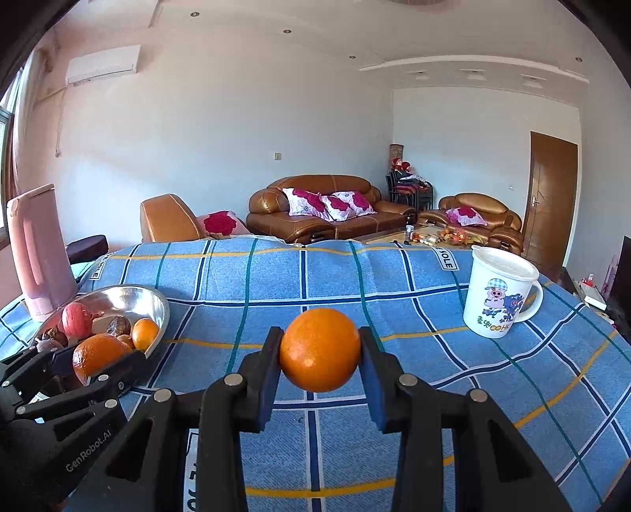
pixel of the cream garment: Cream garment not visible
the surface at (396, 372) camera range: 0.08 m
depth reading for the surface at (149, 162): 1.75 m
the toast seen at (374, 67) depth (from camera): Toast not visible
orange position in the image: (320, 350)
the open blue checked cloth seen at (394, 284) depth: 0.34 m
